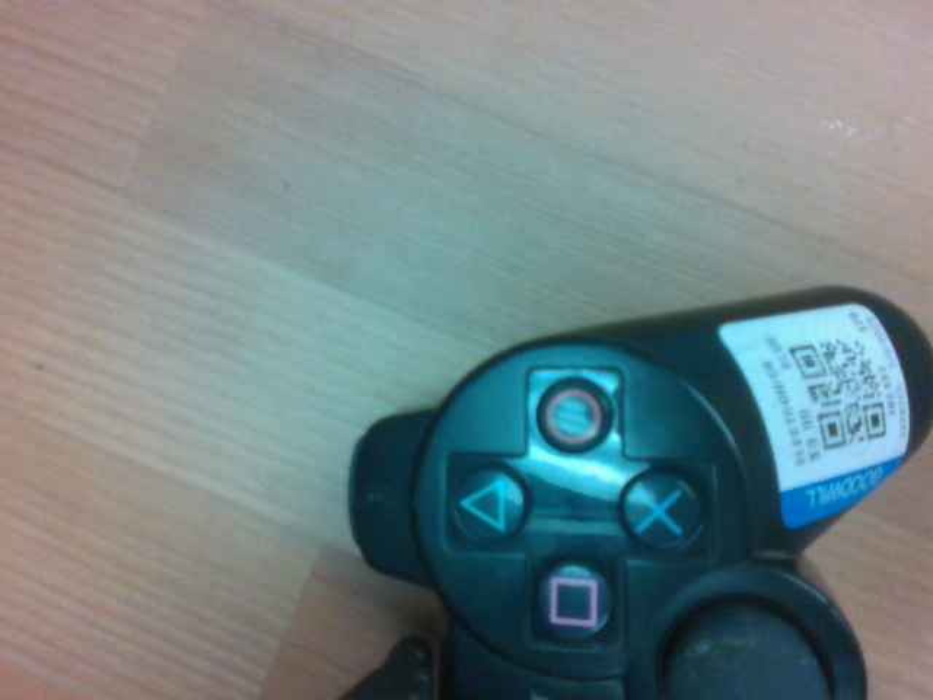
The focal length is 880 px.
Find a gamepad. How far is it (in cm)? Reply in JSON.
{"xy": [629, 512], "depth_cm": 11.8}
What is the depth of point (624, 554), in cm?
11.8
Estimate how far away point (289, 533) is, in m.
0.17
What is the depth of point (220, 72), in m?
0.17
